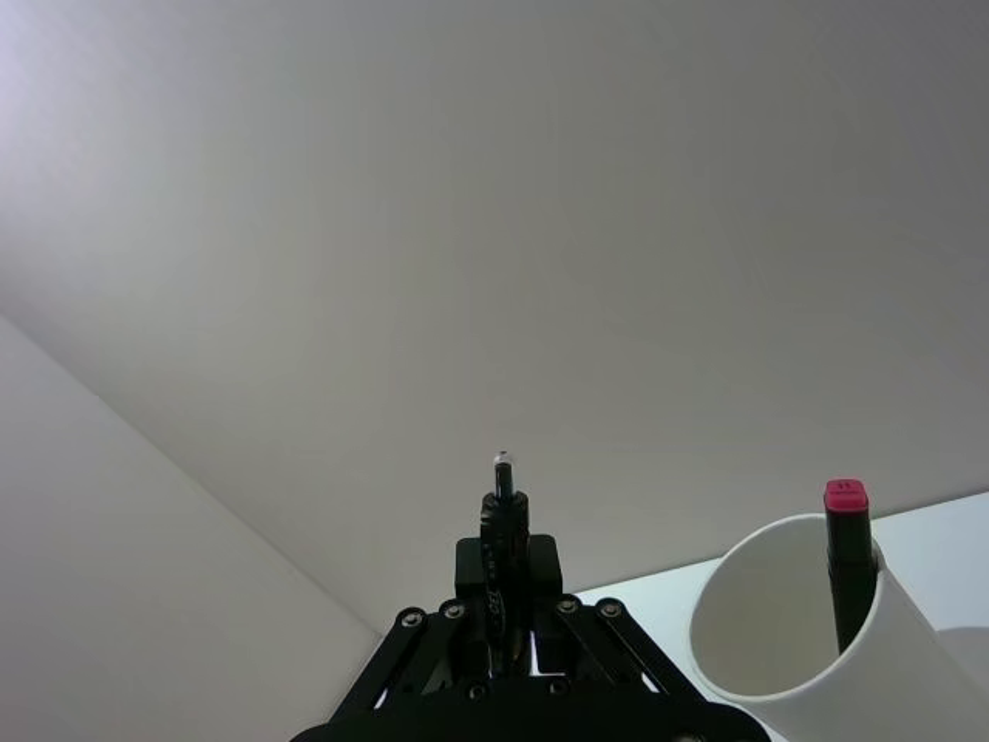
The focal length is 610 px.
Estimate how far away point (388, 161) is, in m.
0.367
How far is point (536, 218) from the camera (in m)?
0.350
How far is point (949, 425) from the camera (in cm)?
32.5
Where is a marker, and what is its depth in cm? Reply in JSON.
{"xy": [846, 501], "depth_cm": 21.3}
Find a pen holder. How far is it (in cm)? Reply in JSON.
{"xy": [764, 645], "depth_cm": 27.3}
